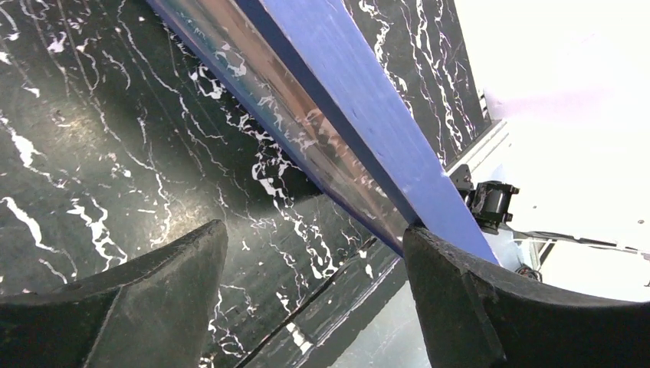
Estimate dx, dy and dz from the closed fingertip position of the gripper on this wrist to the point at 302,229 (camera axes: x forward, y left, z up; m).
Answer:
(0.333, 0.022, -0.044)

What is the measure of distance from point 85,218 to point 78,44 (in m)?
0.169

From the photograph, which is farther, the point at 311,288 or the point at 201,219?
the point at 311,288

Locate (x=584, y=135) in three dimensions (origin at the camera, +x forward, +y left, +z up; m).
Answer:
(0.683, -0.555, 0.108)

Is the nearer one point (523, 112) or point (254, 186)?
point (254, 186)

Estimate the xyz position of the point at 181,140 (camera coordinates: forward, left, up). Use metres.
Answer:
(0.375, 0.156, 0.053)

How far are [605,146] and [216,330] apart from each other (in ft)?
2.634

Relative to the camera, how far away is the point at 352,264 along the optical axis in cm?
54.8

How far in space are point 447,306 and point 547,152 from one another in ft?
2.730

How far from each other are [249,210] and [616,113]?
0.705m

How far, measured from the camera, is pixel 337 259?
526 millimetres

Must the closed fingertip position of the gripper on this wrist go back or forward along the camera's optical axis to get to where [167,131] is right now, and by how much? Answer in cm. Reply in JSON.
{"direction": "forward", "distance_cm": 21.7}

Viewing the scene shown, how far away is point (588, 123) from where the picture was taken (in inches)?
26.21

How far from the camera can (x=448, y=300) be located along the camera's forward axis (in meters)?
0.097

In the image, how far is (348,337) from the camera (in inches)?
21.78

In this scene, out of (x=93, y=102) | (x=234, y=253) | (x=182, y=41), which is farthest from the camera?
(x=234, y=253)

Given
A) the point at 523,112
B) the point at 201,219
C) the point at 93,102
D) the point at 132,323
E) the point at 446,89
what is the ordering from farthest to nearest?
the point at 523,112
the point at 446,89
the point at 201,219
the point at 93,102
the point at 132,323

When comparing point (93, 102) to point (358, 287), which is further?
point (358, 287)

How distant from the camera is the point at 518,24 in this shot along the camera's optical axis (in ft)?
2.135

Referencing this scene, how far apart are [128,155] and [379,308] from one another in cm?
46.7

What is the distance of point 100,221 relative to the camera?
0.336 metres

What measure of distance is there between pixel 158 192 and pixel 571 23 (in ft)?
2.422

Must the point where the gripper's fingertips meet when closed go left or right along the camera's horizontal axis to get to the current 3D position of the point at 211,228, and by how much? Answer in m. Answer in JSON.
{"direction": "left", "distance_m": 0.040}

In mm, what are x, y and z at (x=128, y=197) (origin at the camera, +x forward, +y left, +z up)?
(349, 202, -11)

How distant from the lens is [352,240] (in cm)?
54.0

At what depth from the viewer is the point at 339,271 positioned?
53.6cm

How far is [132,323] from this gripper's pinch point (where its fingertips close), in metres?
0.086
